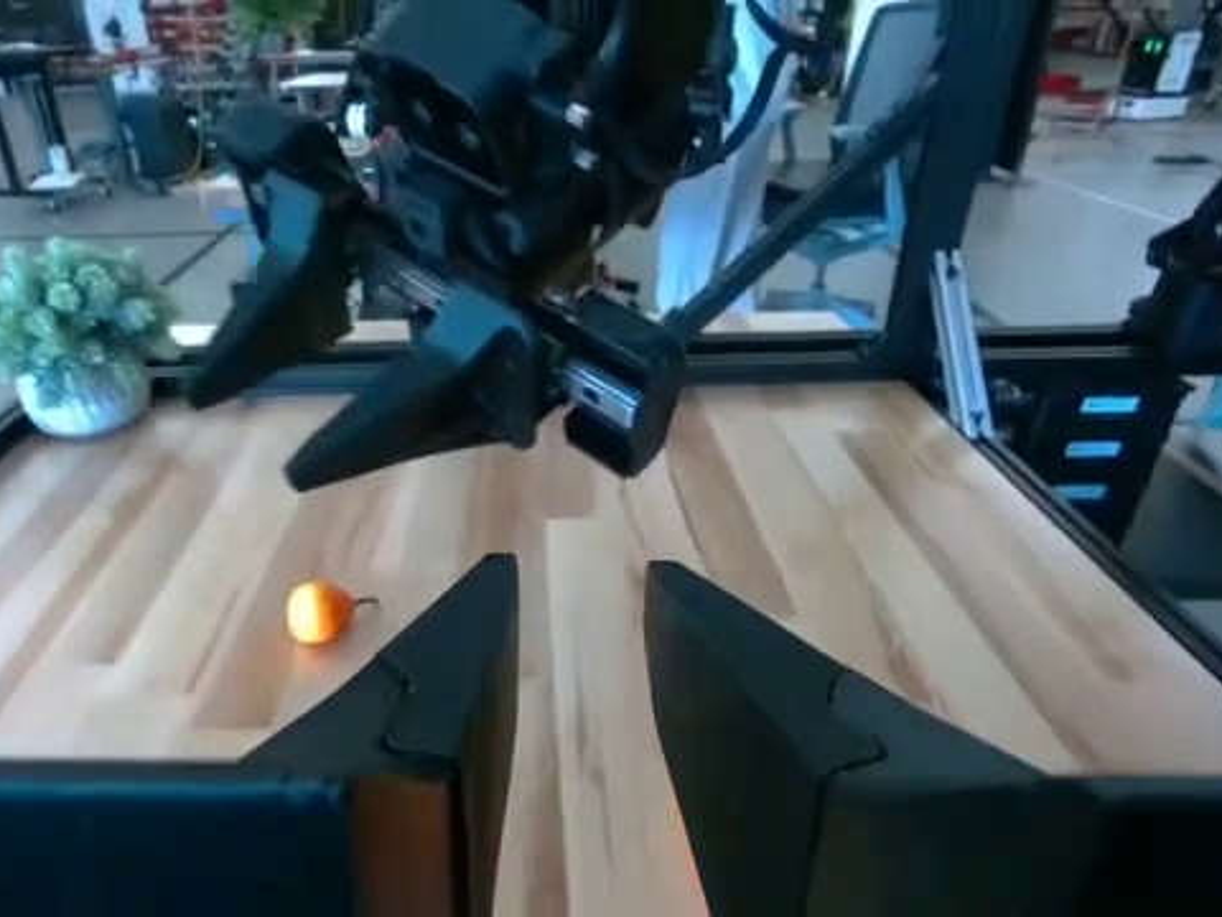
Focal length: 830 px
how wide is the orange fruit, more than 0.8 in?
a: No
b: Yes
b
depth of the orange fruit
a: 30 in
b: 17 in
b
